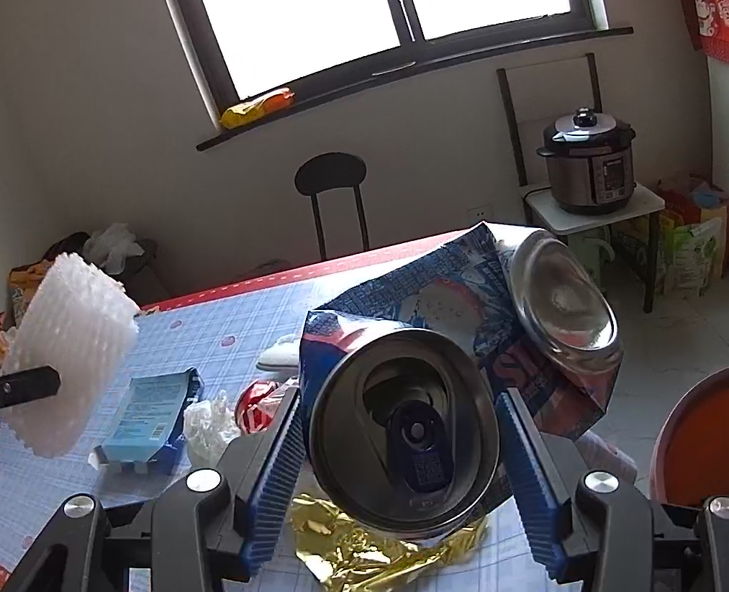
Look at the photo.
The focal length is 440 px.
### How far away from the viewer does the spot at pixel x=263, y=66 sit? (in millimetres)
about 1412 millimetres

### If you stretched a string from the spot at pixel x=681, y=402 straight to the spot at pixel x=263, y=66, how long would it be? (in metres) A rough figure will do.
about 1.57 metres

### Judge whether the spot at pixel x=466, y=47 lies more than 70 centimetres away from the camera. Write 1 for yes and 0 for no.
1

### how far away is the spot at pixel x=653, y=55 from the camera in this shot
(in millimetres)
about 1173 millimetres

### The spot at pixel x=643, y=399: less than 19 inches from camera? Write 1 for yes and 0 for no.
0

